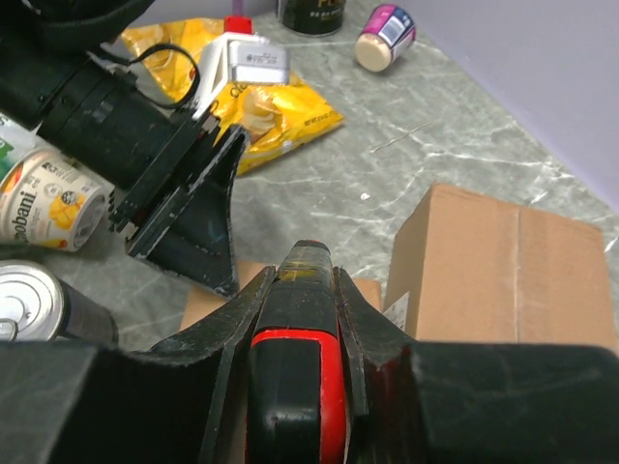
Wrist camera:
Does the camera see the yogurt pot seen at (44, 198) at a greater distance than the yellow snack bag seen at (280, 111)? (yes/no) No
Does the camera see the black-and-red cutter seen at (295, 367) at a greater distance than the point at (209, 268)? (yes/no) No
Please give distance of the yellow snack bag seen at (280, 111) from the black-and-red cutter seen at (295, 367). Approximately 398 millimeters
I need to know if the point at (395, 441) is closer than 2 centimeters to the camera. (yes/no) No
